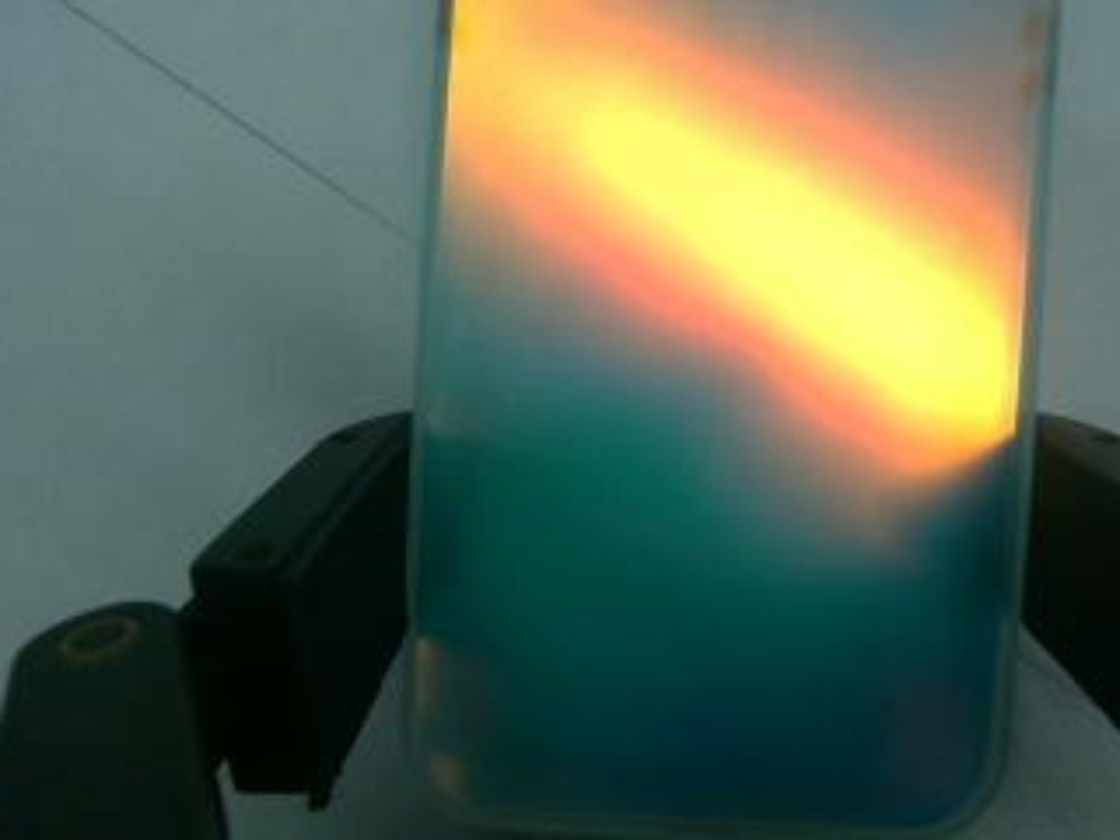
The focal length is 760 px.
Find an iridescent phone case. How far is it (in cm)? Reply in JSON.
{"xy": [726, 397], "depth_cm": 8.4}
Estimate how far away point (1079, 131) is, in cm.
10.4
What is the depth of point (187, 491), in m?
0.11
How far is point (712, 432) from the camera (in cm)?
8.3
